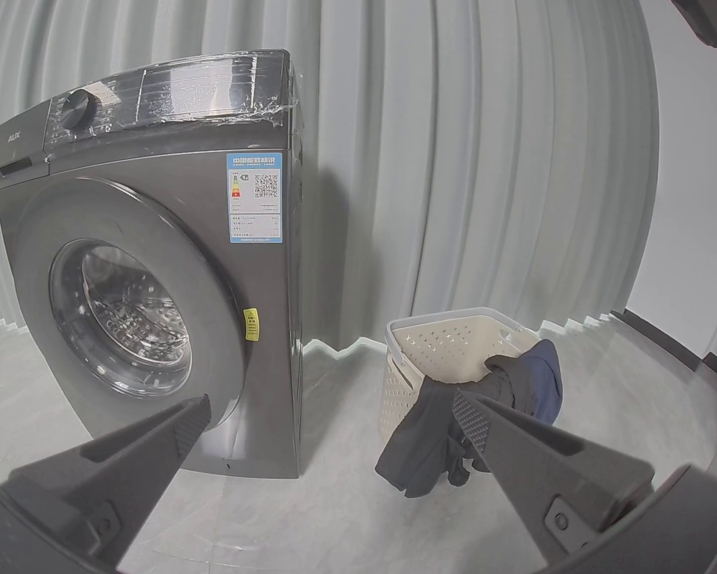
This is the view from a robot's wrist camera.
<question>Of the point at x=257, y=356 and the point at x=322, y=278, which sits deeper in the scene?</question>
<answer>point at x=322, y=278</answer>
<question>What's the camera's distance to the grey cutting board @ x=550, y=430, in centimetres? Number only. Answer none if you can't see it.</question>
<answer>none</answer>
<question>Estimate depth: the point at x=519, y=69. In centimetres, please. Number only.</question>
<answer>72.3</answer>
